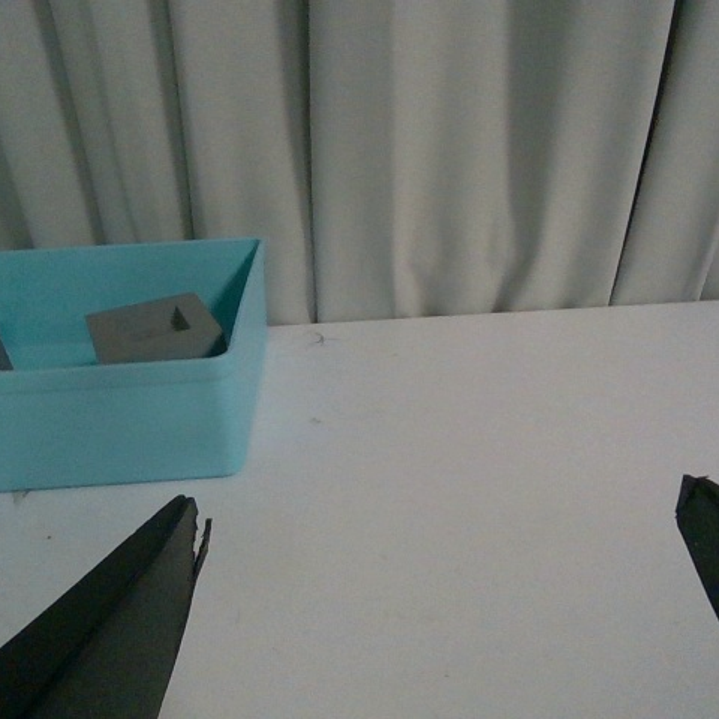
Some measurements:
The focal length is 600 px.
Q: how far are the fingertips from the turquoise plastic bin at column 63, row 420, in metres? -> 0.351 m.
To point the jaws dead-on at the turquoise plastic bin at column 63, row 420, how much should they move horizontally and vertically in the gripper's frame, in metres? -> 0.206 m to the left; 0.154 m down.
